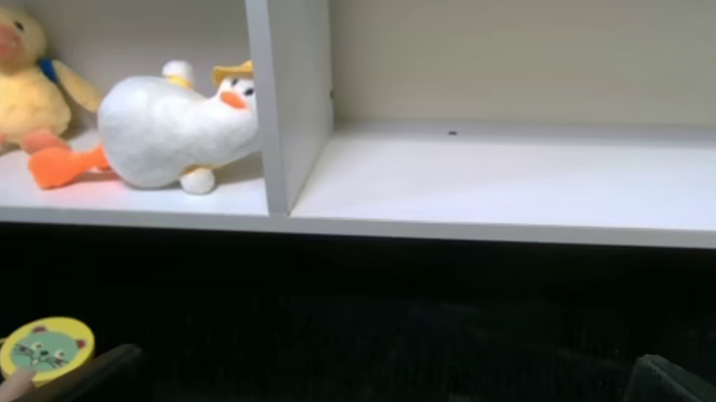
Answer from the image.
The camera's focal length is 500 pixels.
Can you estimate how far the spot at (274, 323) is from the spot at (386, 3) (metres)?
Approximately 0.271 m.
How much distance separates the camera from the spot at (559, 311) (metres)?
Approximately 0.364 m.
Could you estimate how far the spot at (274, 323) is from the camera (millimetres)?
Approximately 371 mm.
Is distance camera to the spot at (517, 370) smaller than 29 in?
Yes.
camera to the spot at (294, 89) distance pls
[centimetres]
Approximately 32.8 cm.
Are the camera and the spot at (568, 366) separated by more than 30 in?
No.
